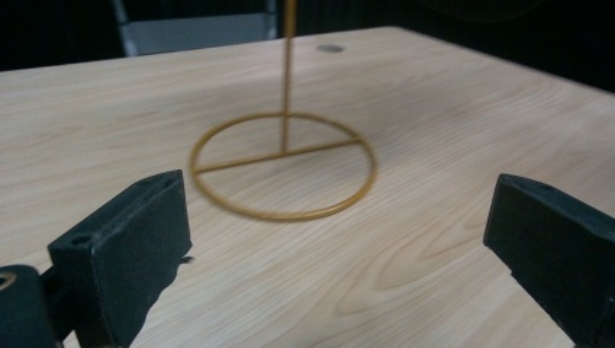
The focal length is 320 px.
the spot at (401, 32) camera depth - 69 centimeters.
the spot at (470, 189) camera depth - 26 centimeters.
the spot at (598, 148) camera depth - 33 centimeters.
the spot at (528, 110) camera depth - 39 centimeters.
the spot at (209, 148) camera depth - 29 centimeters.
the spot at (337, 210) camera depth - 23 centimeters.
